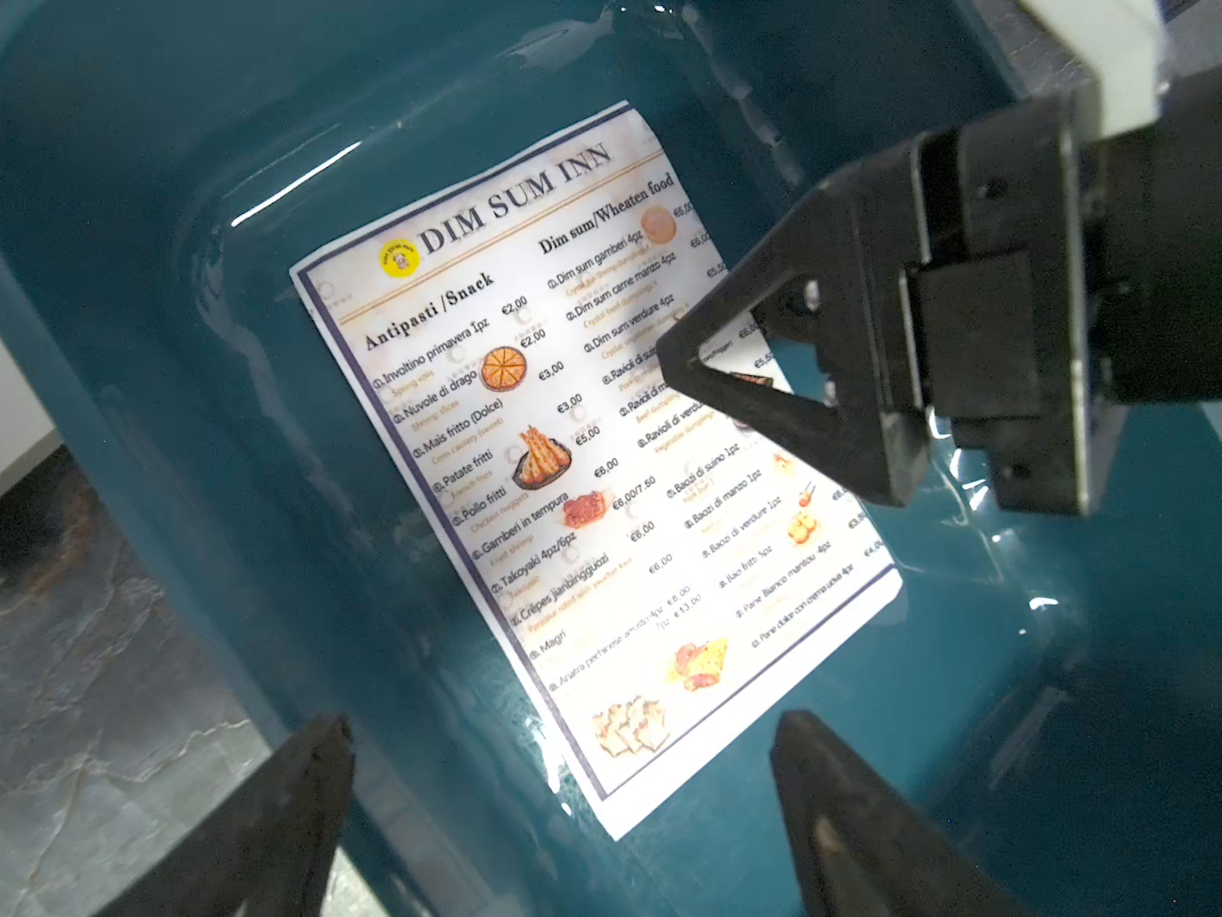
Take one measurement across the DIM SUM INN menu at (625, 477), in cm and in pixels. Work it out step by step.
True size ≈ 20.5 cm
Edges: (460, 184), (759, 715)
Size in the image = √((759 - 460)² + (715 - 184)²) = 609 px
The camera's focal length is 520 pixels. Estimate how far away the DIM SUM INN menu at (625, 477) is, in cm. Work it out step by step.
Depth = focal length · true size / size in the image = 520 · 20.5 / 609 = 17.5 cm
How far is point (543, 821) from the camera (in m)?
0.169
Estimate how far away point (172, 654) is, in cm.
15.9
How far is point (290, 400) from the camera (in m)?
0.160
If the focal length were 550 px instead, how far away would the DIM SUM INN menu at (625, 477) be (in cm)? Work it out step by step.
Depth = focal length · true size / size in the image = 550 · 20.5 / 609 = 18.5 cm
